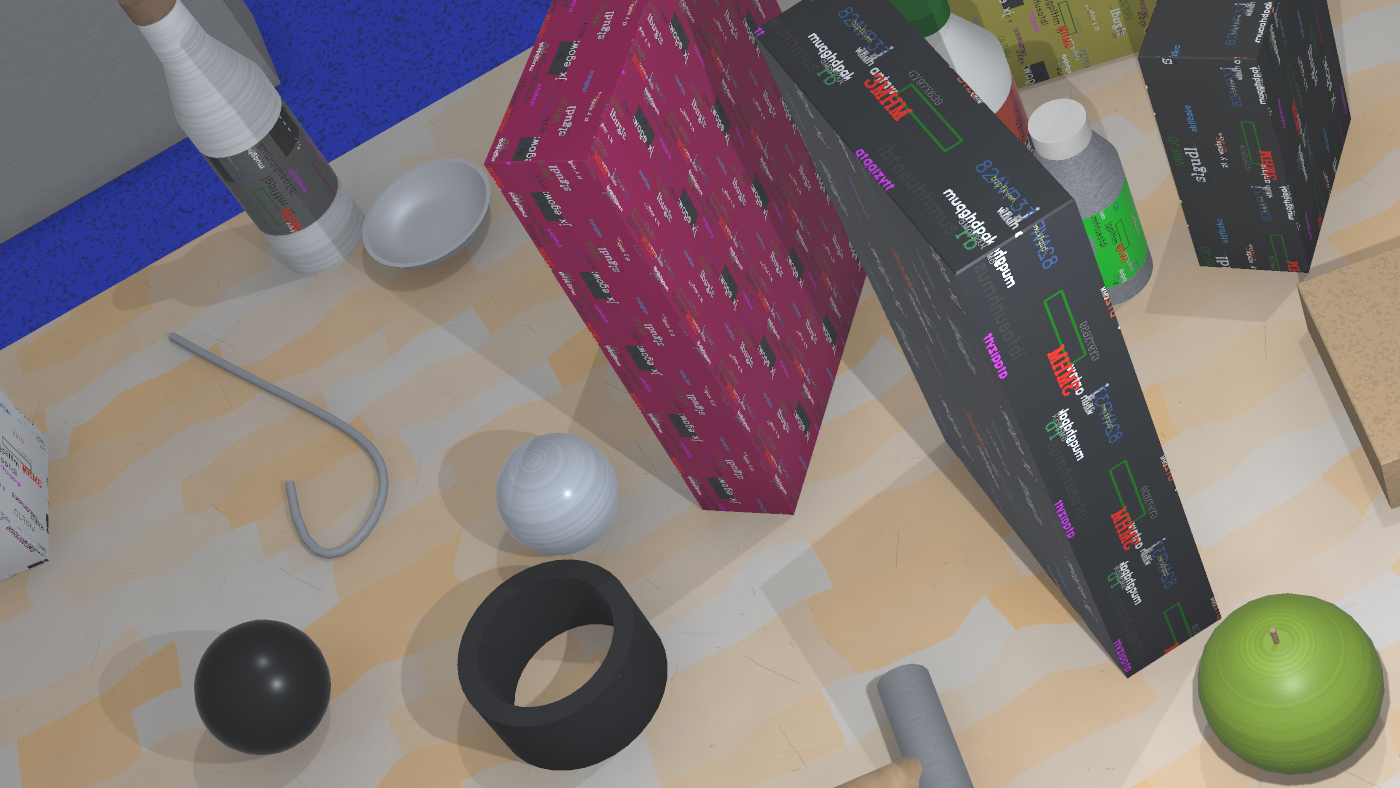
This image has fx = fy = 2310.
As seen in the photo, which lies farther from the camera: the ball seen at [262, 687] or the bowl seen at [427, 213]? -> bowl
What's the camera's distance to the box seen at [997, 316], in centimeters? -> 90
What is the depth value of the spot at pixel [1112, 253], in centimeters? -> 121
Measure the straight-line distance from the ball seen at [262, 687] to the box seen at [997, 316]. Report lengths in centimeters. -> 50
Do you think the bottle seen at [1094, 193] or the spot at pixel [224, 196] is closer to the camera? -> bottle seen at [1094, 193]
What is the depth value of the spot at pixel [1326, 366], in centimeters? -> 116
